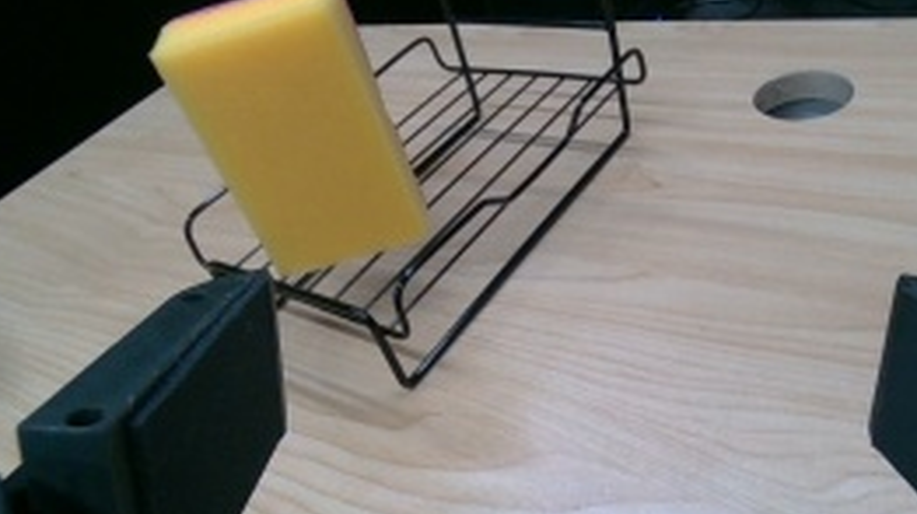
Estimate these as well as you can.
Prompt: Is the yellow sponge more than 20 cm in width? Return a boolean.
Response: False

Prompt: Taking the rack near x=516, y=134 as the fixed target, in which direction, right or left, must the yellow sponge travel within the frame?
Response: Right.

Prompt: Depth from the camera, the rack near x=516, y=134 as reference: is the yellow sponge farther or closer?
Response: Closer.

